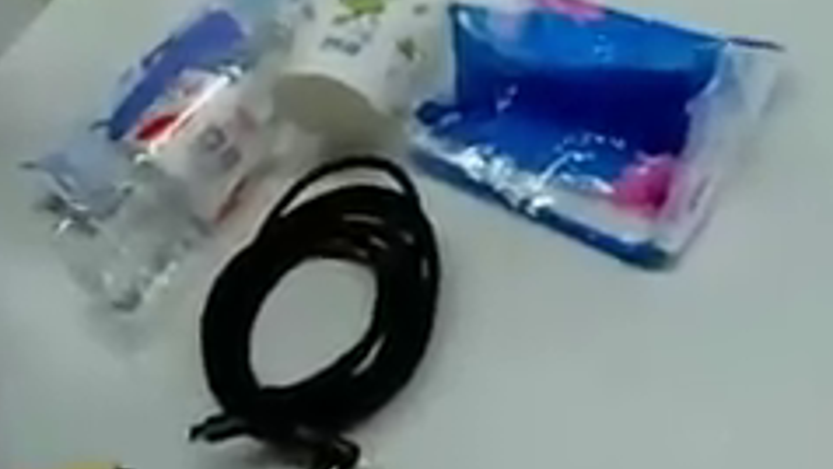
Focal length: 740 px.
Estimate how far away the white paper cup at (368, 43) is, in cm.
33.3
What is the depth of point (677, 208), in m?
0.240
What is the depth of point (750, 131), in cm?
26.5
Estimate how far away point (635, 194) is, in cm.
26.0
